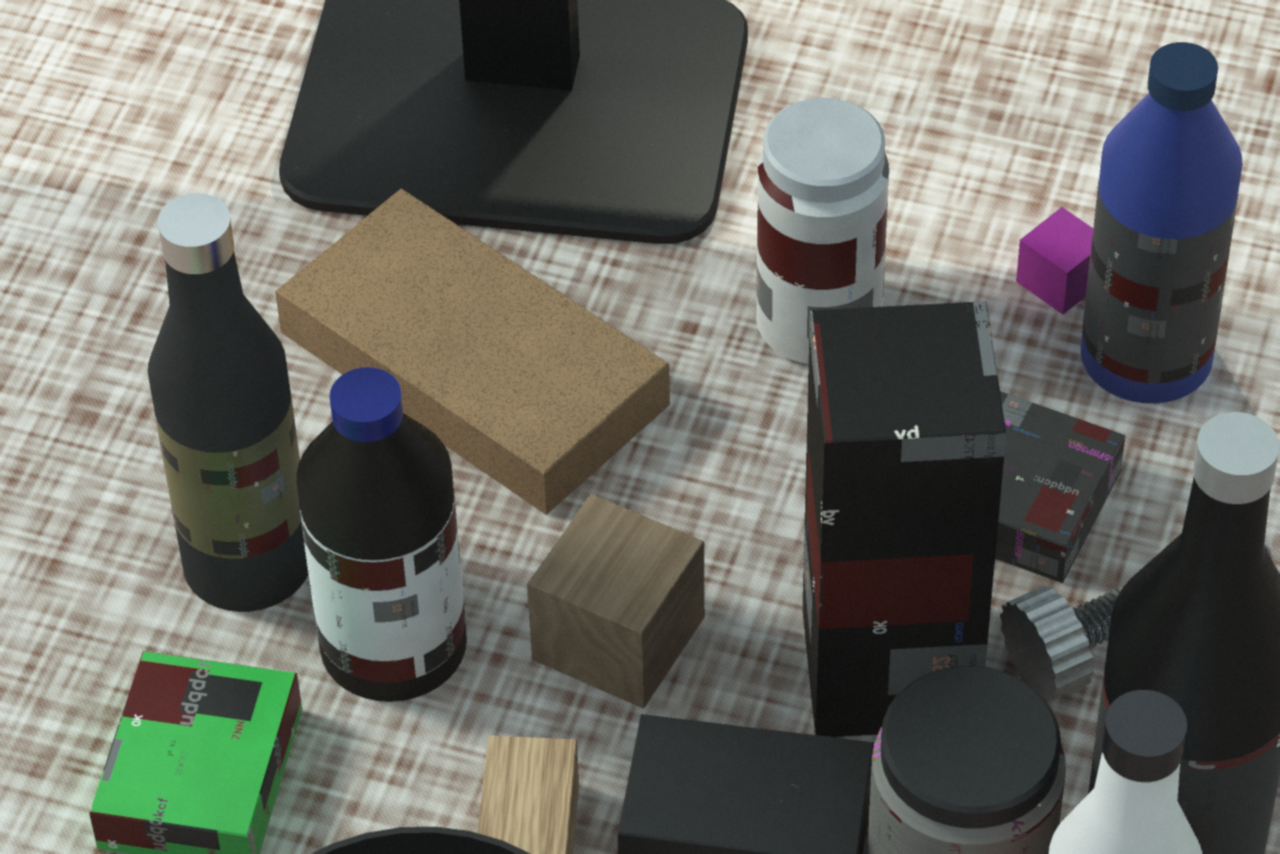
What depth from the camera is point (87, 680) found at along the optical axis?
1727 millimetres

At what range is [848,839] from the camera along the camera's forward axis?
161.6 centimetres

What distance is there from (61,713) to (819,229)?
1.331 ft

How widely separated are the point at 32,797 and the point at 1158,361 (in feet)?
1.818

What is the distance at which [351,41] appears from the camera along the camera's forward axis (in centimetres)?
196.7

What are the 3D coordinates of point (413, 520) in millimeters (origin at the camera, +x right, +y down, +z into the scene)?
(-96, 40, 1625)

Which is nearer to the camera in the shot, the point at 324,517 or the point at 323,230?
the point at 324,517

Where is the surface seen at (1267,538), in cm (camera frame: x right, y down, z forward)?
(28.8, 5.1, 176.6)

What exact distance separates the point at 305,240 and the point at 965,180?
1.078ft

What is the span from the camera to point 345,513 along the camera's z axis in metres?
1.621

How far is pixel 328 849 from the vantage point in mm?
1583

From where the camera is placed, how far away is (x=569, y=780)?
1645mm

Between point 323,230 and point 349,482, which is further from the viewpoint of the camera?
point 323,230

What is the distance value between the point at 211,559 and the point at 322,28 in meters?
0.365

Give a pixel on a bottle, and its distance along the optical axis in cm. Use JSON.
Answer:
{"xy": [1212, 639], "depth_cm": 146.6}

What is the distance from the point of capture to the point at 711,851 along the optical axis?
162.0 cm

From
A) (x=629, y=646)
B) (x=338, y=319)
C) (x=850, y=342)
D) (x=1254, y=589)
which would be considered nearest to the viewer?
(x=1254, y=589)

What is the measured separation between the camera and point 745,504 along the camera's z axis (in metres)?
1.784
